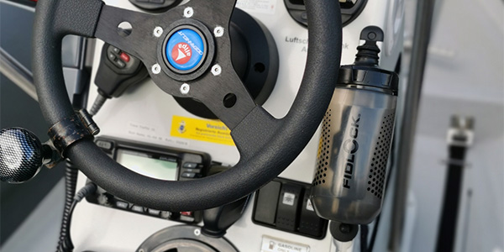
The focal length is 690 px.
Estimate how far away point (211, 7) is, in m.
0.70
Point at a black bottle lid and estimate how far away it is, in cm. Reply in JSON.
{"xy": [369, 65], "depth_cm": 70.8}
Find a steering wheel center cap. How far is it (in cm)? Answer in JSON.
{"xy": [185, 49], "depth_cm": 69.5}
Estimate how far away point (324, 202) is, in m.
0.70
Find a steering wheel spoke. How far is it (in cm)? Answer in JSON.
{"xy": [128, 31], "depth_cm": 72.5}
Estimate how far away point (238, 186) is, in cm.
65.1
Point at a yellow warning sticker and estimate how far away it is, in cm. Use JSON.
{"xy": [201, 130], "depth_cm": 86.4}
